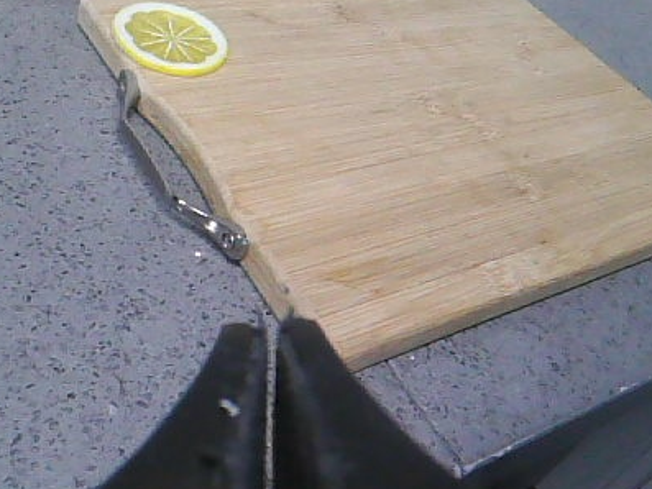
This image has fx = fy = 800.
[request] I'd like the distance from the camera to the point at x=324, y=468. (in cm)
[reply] 8.0
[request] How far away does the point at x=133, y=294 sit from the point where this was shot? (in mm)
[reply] 302
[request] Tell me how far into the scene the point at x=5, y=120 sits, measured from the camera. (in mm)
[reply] 343
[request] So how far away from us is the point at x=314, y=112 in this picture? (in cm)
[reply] 39.3
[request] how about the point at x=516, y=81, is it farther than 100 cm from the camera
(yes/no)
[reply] no
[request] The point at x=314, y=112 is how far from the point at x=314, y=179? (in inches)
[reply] 2.1
